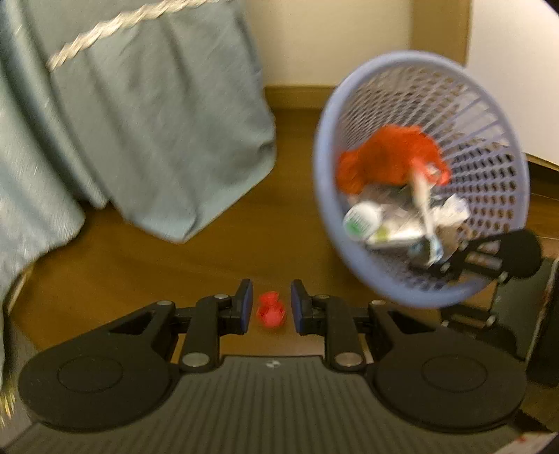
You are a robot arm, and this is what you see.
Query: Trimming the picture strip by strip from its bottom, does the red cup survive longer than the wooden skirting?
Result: no
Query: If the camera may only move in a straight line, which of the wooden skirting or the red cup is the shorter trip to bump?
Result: the red cup
